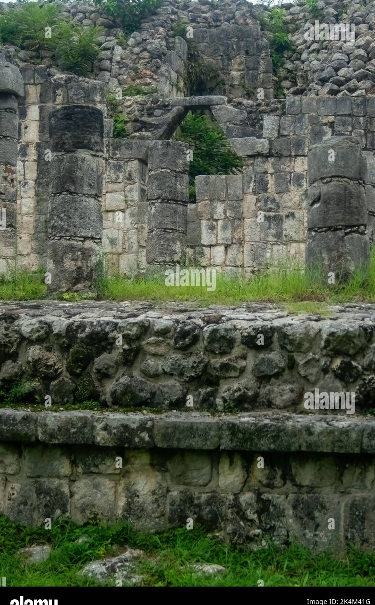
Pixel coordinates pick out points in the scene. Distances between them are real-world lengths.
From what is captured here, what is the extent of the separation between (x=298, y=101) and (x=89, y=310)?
33.0 feet

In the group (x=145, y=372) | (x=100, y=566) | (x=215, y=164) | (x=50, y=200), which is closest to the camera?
(x=100, y=566)

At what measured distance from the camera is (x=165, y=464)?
18.2 ft

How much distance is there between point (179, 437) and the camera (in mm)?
5374

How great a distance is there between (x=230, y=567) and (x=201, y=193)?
10561 millimetres

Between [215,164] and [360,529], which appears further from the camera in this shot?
[215,164]

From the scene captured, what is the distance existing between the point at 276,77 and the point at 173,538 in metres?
16.7

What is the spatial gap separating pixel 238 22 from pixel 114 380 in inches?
662

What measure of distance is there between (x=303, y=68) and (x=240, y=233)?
7038 millimetres

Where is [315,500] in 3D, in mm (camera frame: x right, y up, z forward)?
(926, -1433, 5223)

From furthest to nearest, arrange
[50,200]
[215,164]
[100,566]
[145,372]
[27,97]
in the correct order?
[215,164]
[27,97]
[50,200]
[145,372]
[100,566]

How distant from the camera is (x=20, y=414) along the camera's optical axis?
5.71 metres

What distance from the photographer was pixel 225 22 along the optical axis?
66.9 feet

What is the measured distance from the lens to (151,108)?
16.2m

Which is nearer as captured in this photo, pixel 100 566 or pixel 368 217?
pixel 100 566

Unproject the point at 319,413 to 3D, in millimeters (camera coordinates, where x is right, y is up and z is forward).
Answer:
(1024, -856, 5569)

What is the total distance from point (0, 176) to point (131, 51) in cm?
715

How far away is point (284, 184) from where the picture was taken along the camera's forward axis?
1470 centimetres

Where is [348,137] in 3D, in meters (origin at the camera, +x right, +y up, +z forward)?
(1.79, 1.83, 7.98)

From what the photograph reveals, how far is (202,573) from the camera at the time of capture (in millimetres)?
4891

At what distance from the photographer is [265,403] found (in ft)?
18.9

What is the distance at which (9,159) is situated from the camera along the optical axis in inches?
497

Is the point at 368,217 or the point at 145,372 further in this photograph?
the point at 368,217
